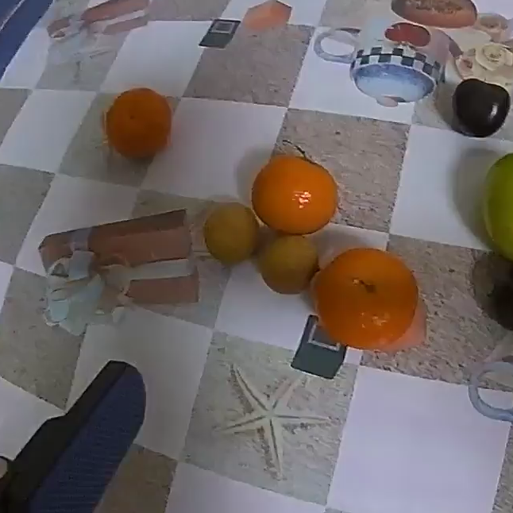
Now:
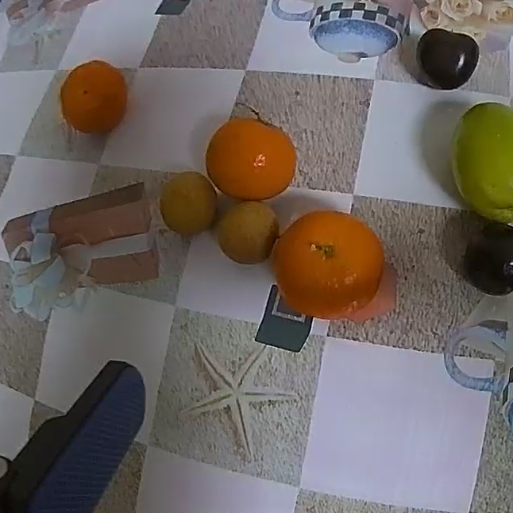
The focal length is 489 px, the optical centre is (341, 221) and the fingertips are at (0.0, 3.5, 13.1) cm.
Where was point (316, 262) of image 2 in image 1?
[356, 295]
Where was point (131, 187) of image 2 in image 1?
[173, 213]
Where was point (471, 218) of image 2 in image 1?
[498, 260]
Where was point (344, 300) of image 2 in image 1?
[379, 332]
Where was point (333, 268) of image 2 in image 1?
[372, 302]
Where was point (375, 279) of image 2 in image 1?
[408, 314]
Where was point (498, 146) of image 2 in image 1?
out of view
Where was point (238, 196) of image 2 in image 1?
[281, 229]
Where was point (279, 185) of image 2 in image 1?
[321, 221]
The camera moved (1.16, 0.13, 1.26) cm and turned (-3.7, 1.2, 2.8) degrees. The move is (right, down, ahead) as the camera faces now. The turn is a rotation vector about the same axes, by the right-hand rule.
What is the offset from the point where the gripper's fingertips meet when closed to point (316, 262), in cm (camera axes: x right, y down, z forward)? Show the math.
Match in image 1: (356, 295)
Lens distortion: small
Without the rotation = (356, 295) rotated by (3.7, -1.2, -2.8) degrees = (348, 262)
Shift in x = 348 - 316 = 32 px
Pixels from centre = 348 - 341 = 7 px
Depth = (focal length * move right - pixels from centre * move ahead) / shift = (489 * 1.16 - 7 * 1.26) / 32 = (567.24 - 8.82) / 32 = 558.42 / 32 = 17.5 cm
Right of the camera = (x - centre x) * depth / focal length = (316 - 341) * 17.5 / 489 = -0.9 cm
Down from the camera = (y - centre y) * depth / focal length = (262 - 221) * 17.5 / 489 = 1.5 cm
From the fingertips = (right, down, depth) - fingertips = (-0.9, 1.5, 17.5) - (0.0, 3.5, 13.1) = (-0.9, -2.0, 4.4) cm
Between the fingers? no
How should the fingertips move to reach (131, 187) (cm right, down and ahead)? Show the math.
Match in image 1: (173, 213)
Lens distortion: too large to triangulate
Depth: about 22.1 cm
Right of the camera: about -10.2 cm
Down from the camera: about -1.7 cm
From the fingertips = (right, down, depth) - fingertips = (-10.2, -1.7, 22.1) - (0.0, 3.5, 13.1) = (-10.2, -5.2, 9.0) cm
Between the fingers? no
